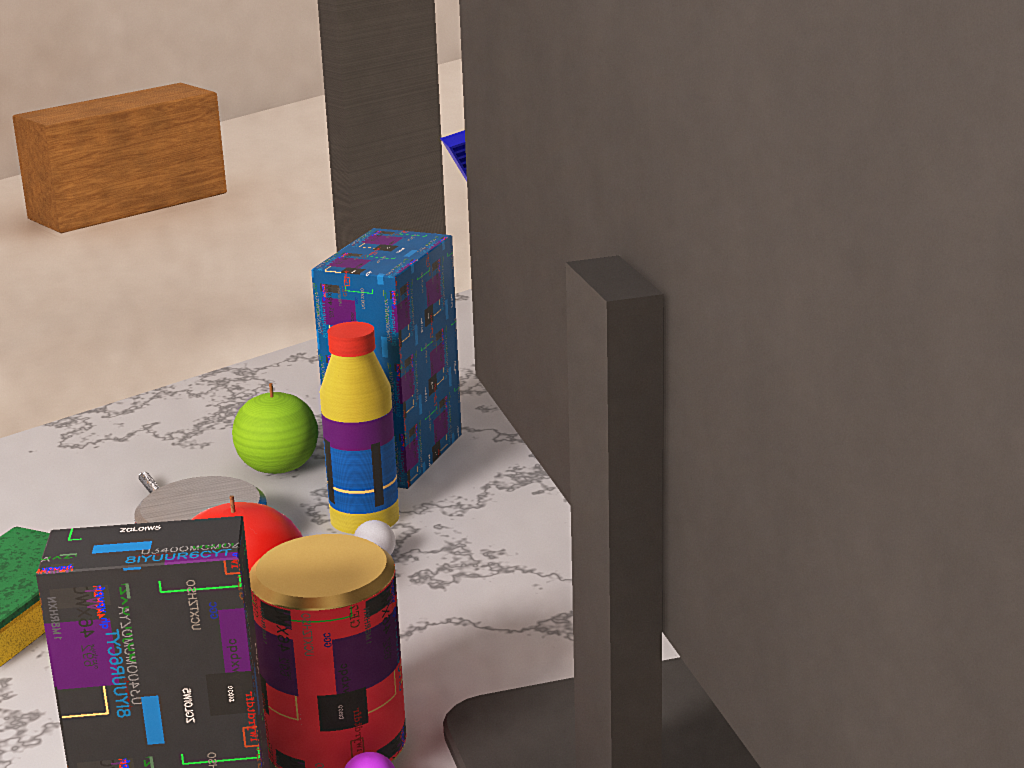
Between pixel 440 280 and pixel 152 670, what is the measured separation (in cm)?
48.0

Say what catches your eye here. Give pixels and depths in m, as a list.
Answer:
- bottle (358,431): 1.074 m

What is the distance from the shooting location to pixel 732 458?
0.647 m

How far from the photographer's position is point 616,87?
0.718 metres

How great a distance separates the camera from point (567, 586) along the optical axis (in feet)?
3.380

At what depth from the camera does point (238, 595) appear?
2.438 ft

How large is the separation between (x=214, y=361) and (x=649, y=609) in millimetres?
2364

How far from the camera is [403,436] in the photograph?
114.7 cm

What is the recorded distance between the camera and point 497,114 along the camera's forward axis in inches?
36.00

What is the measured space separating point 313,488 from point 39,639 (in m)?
0.241

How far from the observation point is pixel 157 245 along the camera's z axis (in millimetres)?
3686

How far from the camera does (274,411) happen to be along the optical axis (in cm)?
116.6

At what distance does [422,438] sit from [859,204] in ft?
2.261

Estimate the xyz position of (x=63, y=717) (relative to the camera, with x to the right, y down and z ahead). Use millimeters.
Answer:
(-205, 152, 758)

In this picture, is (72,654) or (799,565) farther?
(72,654)

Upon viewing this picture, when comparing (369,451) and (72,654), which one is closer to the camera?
(72,654)

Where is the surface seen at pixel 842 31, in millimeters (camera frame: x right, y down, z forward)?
(102, -108, 510)

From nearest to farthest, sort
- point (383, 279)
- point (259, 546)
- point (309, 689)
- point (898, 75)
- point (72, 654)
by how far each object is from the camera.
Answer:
point (898, 75) → point (72, 654) → point (309, 689) → point (259, 546) → point (383, 279)
